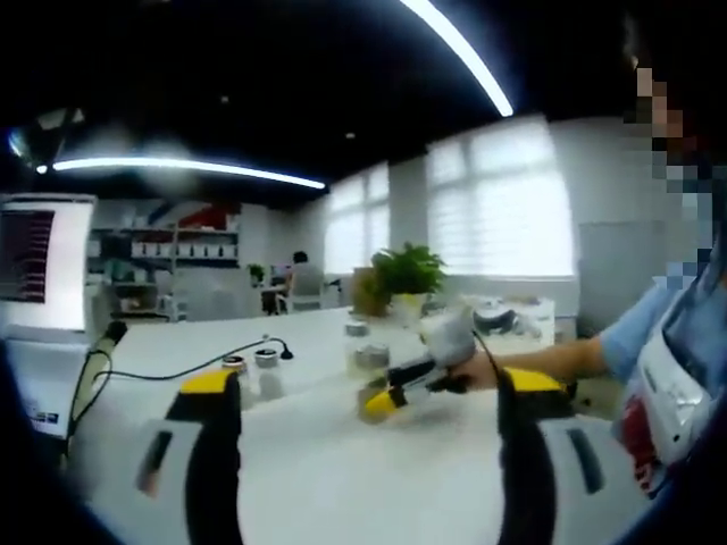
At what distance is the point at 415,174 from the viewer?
3.064m

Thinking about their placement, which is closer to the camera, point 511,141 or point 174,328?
point 174,328

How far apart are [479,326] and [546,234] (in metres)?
1.815

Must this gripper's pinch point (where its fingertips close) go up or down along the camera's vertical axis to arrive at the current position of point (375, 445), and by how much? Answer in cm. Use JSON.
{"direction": "down", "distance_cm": 19.3}

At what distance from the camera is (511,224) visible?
7.068 feet

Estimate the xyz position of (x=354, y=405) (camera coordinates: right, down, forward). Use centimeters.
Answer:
(-2.6, 24.3, 37.1)

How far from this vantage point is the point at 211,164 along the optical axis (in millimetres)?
2751

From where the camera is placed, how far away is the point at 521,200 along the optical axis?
2.052 meters

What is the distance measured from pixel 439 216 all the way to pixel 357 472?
290.4 cm

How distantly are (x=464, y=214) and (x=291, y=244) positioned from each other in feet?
14.066

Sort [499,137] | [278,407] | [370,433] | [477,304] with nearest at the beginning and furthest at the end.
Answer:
[370,433] → [278,407] → [477,304] → [499,137]

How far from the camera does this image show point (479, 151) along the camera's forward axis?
235.4 centimetres

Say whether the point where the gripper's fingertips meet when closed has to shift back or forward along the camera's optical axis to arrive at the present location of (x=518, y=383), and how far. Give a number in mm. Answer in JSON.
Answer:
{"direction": "back", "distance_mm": 46}

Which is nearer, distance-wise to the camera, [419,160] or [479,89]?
[479,89]

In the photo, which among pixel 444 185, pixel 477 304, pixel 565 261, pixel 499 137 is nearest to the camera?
pixel 477 304

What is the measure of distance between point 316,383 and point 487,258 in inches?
94.15

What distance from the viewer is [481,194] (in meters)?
2.396

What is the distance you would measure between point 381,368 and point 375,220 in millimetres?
3421

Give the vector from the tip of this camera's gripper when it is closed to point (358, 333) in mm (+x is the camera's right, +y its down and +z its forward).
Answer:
(-22, 87, 373)

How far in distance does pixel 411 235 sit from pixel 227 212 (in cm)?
407.7

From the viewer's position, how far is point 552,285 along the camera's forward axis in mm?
1821

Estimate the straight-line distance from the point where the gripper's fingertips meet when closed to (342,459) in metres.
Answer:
0.221

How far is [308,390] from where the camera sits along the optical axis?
0.424 m

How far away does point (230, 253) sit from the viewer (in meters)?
4.458

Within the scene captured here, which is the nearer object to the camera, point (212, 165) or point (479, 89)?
point (479, 89)

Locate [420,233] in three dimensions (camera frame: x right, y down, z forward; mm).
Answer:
(666, -467, 3022)

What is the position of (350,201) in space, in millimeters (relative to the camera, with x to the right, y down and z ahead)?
(-344, -1202, 4095)
